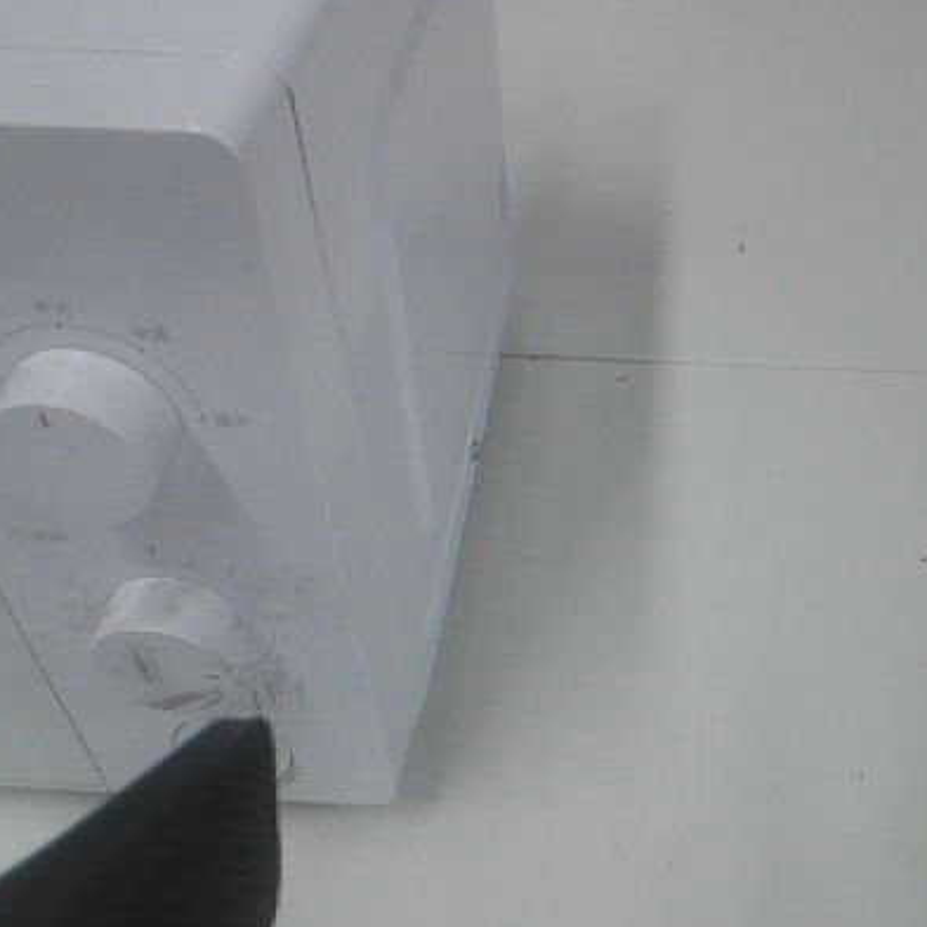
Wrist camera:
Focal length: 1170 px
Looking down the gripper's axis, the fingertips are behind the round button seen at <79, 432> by 13.7 centimetres.
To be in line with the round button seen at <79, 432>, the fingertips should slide 10.9 centimetres left.
